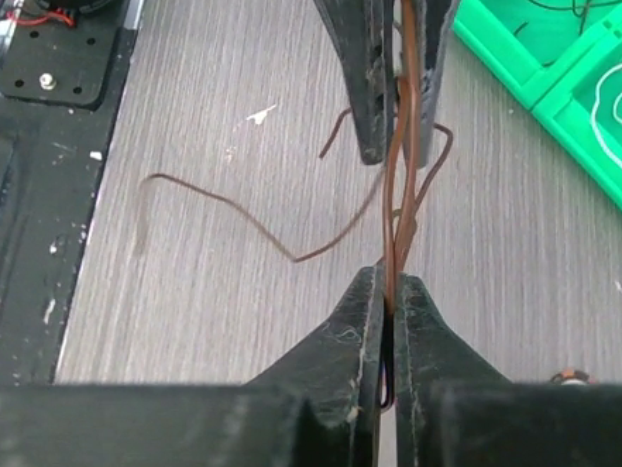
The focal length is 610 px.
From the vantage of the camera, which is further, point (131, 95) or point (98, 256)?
point (131, 95)

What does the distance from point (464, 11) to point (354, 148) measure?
12.8cm

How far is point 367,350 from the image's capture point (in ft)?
0.312

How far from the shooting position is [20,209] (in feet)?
1.443

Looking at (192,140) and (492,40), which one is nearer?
(492,40)

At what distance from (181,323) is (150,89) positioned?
0.174 metres

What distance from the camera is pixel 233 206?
43.6 cm

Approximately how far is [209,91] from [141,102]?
0.159 ft

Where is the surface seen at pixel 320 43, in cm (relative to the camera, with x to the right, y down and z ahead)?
(0.9, -14.7, 47.0)

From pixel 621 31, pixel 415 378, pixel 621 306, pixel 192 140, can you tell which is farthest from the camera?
pixel 192 140

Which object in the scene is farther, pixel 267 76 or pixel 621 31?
pixel 267 76

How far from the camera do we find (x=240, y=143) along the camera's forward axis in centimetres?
44.9

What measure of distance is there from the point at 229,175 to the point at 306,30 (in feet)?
0.433

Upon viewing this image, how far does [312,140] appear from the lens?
0.448 metres

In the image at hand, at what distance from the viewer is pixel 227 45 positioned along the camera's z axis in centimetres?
47.2

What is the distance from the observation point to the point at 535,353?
0.399 metres

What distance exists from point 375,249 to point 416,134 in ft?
0.941

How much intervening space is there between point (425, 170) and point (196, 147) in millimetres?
164

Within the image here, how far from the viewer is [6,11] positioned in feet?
1.602

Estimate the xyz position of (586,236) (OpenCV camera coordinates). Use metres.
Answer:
(0.200, 0.002, 0.419)

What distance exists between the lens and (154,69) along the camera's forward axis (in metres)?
0.468

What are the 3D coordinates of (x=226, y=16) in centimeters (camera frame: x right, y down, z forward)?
(-6.3, -16.7, 47.9)

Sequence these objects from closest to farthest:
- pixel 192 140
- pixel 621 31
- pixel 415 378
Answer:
pixel 415 378
pixel 621 31
pixel 192 140
